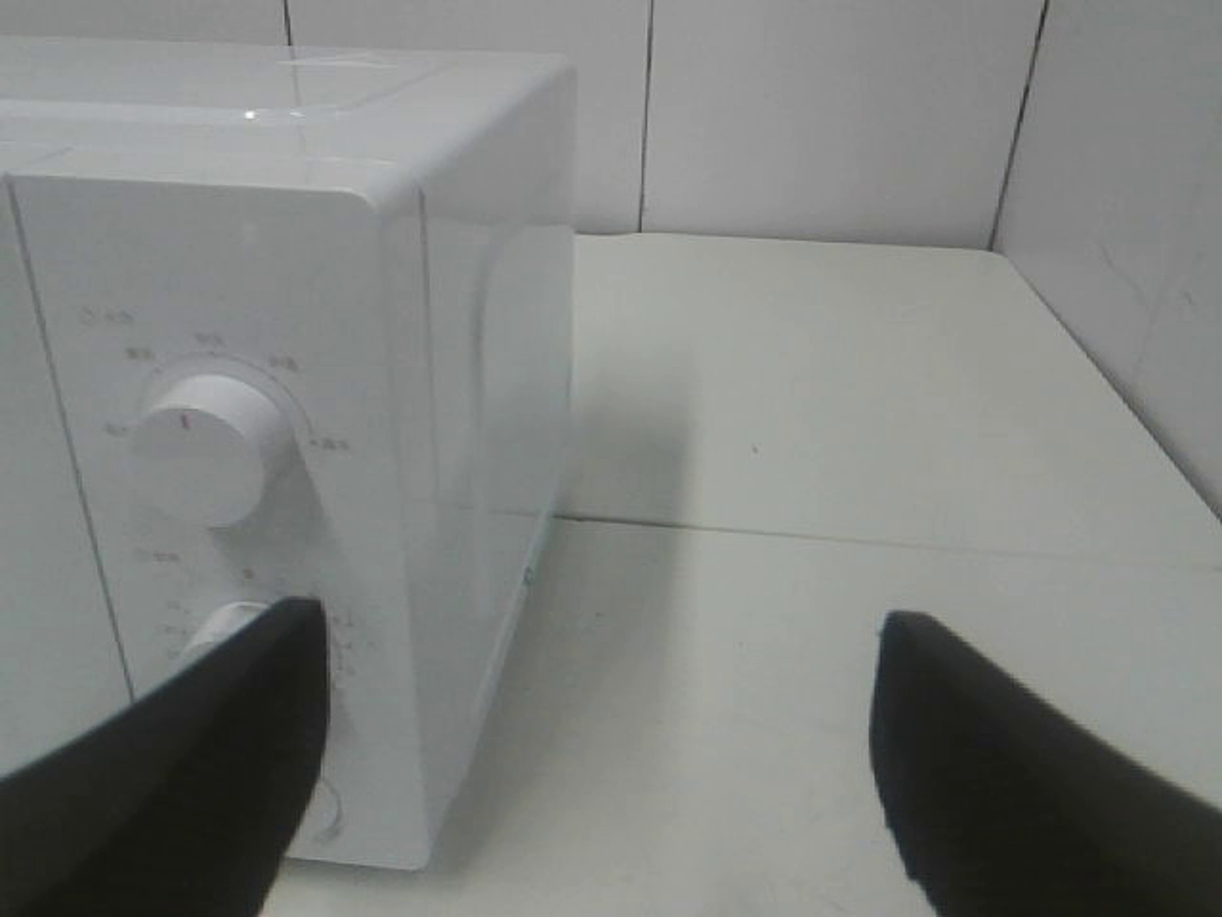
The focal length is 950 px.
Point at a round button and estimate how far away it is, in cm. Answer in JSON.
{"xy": [214, 440], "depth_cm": 24.2}
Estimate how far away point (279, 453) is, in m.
0.25
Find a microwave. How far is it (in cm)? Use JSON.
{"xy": [287, 262], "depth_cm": 23.5}
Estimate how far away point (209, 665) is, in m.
0.10
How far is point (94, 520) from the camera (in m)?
0.28
